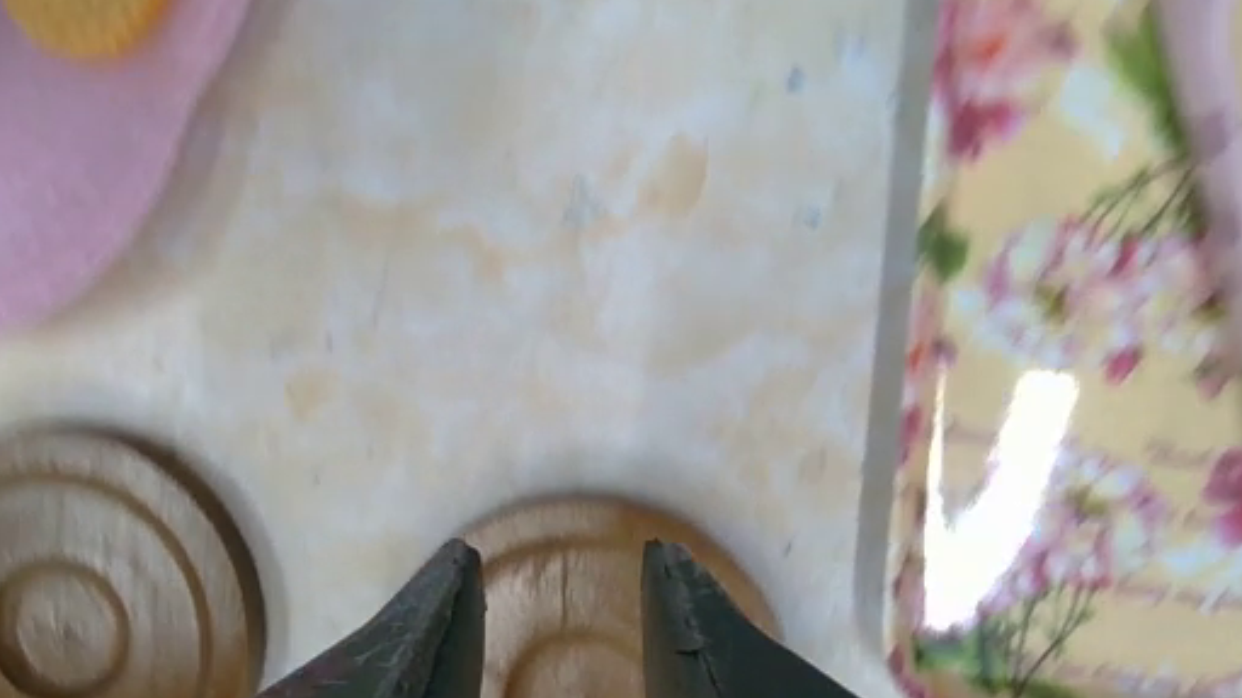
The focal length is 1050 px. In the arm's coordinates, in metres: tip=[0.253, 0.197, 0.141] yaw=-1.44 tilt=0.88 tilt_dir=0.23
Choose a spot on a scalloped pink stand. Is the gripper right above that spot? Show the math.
Scalloped pink stand: pixel (32, 139)
Spot straight below the gripper: (626, 495)
Offset right in the image ≈ -0.157 m
Offset up in the image ≈ 0.092 m
Image right, in the arm's axes = (cos(yaw), sin(yaw)) = (cos(-1.44), sin(-1.44)) = (0.130, -0.991)
Image up, in the arm's axes = (-sin(yaw), cos(yaw)) = (0.991, 0.130)
Move = offset right × image right + offset up × image up = -0.157 × (0.130, -0.991) + 0.092 × (0.991, 0.130) = (0.071, 0.168) m
Goal = tip + move = (0.253, 0.197) + (0.071, 0.168) = (0.324, 0.365) m
Distance to move = √(0.071² + 0.168²) = 0.182 m
Lined up (within 0.02 m)? 0.182 ≥ 0.02, so no
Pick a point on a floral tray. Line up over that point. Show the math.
Floral tray: pixel (1090, 611)
Spot straight below the gripper: (626, 495)
Offset right in the image ≈ 0.115 m
Offset up in the image ≈ -0.027 m
Image right, in the arm's axes = (cos(yaw), sin(yaw)) = (cos(-1.44), sin(-1.44)) = (0.130, -0.991)
Image up, in the arm's axes = (-sin(yaw), cos(yaw)) = (0.991, 0.130)
Move = offset right × image right + offset up × image up = 0.115 × (0.130, -0.991) + (-0.027) × (0.991, 0.130) = (-0.012, -0.117) m
Goal = tip + move = (0.253, 0.197) + (-0.012, -0.117) = (0.241, 0.080) m
Distance to move = √((-0.012)² + (-0.117)²) = 0.118 m
Lined up to begin with (within 0.02 m)? 0.118 ≥ 0.02, so no
